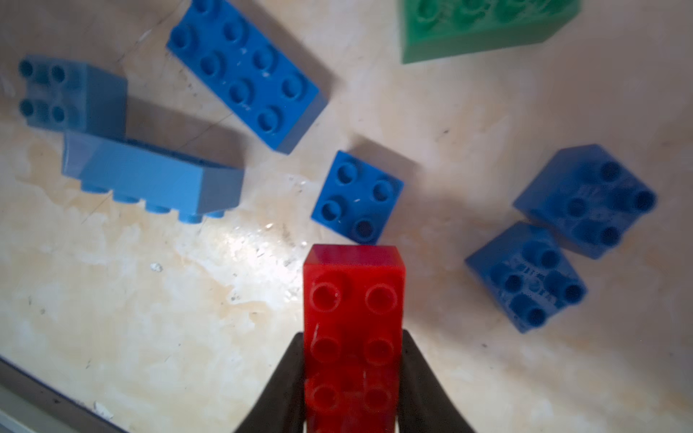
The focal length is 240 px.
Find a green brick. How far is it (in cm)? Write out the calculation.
Location: (446, 27)
Opposite edges: (401, 31), (556, 31)
Span in pixels = 556 - 401 = 155 px
Actual span ≈ 6.4 cm
Distance from the camera = focal length × actual span / span in pixels = 240 × 6.4 / 155 = 9.9 cm
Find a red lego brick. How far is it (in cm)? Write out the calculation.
Location: (352, 275)
Opposite edges: (304, 339), (401, 339)
Span in pixels = 401 - 304 = 97 px
Actual span ≈ 3.1 cm
Distance from the camera = focal length × actual span / span in pixels = 240 × 3.1 / 97 = 7.7 cm
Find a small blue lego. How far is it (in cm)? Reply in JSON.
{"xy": [585, 199], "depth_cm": 9.3}
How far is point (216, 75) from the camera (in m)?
0.103
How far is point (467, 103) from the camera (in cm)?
11.5
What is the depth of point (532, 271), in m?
0.099
